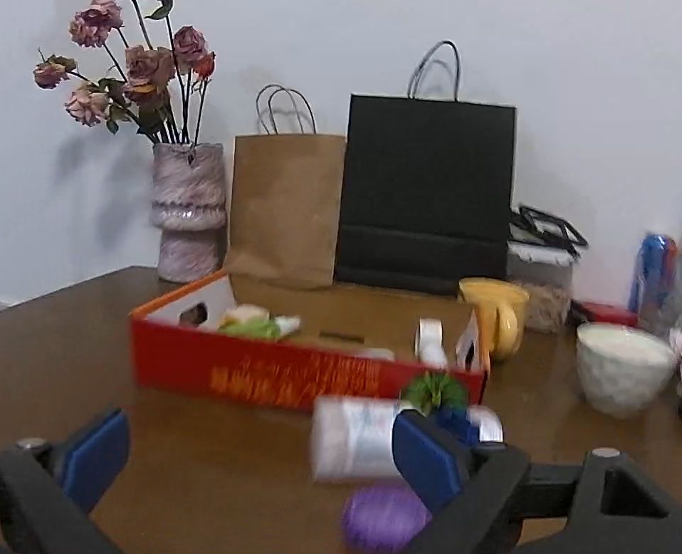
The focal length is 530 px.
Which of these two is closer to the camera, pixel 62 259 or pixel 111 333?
pixel 111 333

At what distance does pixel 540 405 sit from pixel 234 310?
377 millimetres

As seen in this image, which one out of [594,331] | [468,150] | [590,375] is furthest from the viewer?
[468,150]

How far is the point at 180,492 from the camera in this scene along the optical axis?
334 millimetres

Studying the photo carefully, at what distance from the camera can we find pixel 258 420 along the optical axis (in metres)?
0.45

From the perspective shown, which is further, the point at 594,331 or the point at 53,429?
the point at 594,331

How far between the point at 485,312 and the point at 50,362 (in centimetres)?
51.3

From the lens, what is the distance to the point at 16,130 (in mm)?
1047

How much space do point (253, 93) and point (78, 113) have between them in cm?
31.4

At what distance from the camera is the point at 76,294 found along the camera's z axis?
0.77 metres

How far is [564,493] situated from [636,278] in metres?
0.85

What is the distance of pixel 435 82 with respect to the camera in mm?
834

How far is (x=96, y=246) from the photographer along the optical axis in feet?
3.45

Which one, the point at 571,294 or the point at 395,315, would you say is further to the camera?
the point at 571,294

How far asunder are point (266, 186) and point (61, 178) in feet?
1.70

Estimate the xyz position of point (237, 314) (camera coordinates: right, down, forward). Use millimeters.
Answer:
(-125, 45, 632)

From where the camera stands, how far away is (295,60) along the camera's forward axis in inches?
34.55

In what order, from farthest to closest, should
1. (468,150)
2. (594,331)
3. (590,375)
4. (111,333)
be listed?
(468,150)
(111,333)
(594,331)
(590,375)

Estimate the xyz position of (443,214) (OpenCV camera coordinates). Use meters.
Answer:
(0.151, -0.091, 0.766)

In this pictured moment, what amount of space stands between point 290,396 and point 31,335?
0.37m

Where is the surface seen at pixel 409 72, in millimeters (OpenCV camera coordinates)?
(123, -341, 840)

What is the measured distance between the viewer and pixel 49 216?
42.11 inches

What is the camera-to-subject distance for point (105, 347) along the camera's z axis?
573 mm
